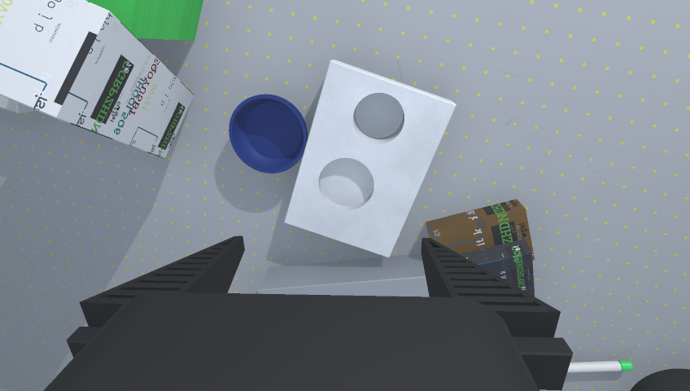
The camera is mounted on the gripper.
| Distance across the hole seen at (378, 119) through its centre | 3.2 centimetres |
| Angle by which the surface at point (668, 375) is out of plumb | 5° |
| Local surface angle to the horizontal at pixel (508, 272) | 17° |
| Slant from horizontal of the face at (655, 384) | 85° |
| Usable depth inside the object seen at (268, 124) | 1.3 centimetres |
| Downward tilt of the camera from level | 67° |
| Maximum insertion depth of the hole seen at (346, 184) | 0.7 centimetres |
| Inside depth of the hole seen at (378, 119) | 1.8 centimetres |
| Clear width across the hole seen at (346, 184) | 3.7 centimetres |
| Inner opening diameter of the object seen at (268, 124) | 4.8 centimetres |
